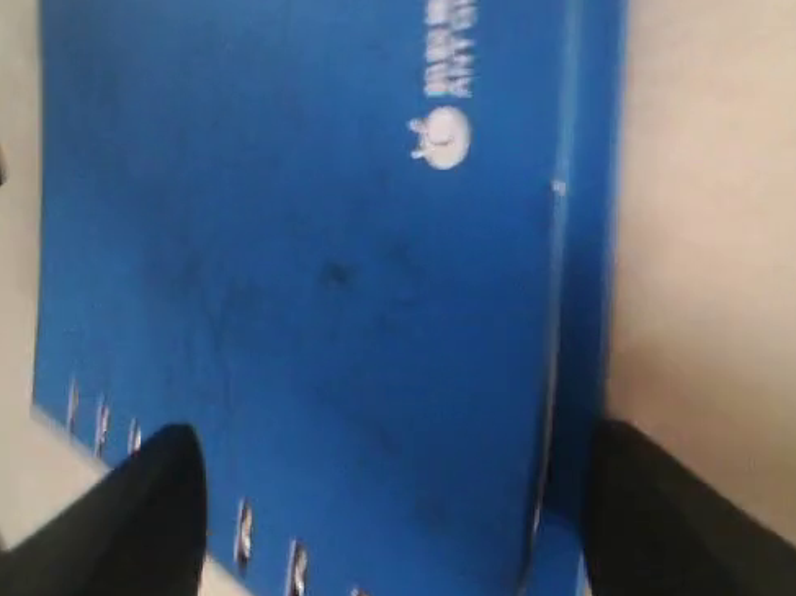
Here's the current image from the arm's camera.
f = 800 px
remaining gripper advance to the binder at pixel [306, 203]:
0.042 m.
